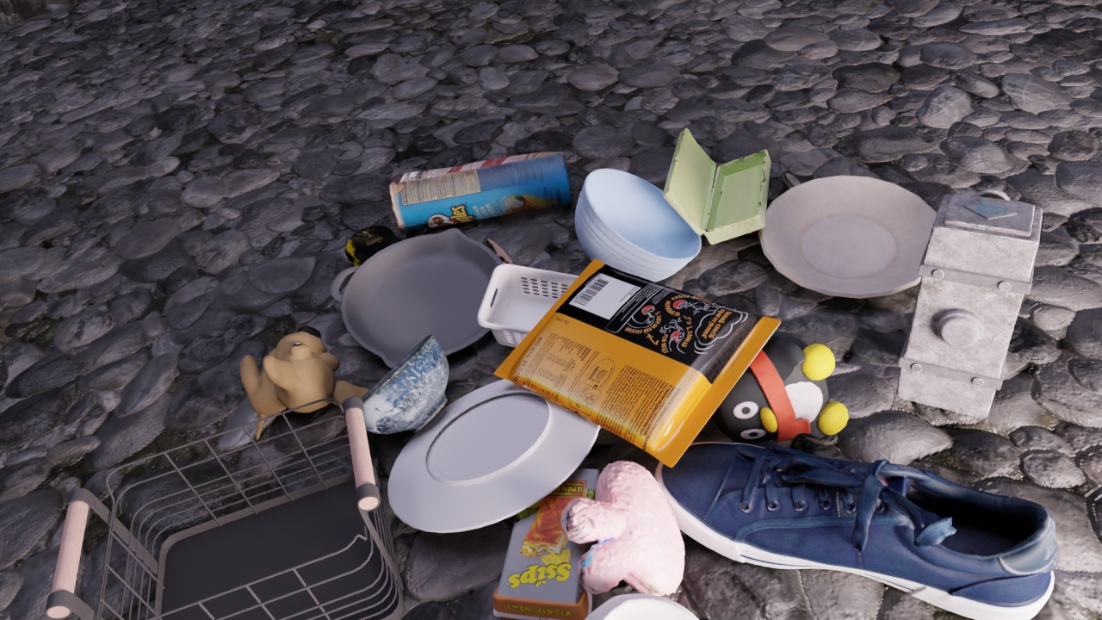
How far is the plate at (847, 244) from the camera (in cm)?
86.2
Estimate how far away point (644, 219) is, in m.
0.852
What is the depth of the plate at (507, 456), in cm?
71.5
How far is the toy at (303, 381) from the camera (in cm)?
81.4
